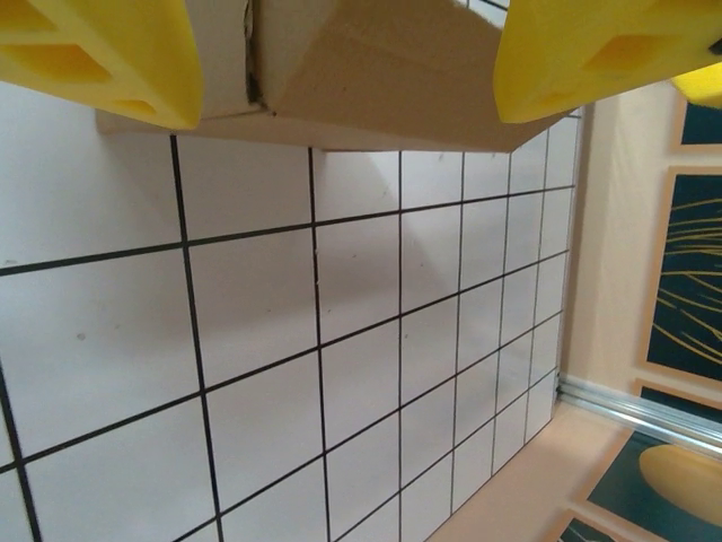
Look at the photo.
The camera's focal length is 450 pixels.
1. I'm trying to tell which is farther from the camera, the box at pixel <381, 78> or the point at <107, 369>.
The point at <107, 369>.
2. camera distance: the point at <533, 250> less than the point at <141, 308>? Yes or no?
No.
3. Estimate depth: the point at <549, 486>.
617 millimetres.
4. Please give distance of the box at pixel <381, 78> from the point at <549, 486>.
650 millimetres.
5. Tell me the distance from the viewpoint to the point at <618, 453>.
685 millimetres.
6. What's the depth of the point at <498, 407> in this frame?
615 millimetres.
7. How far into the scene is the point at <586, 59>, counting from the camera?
66 millimetres.
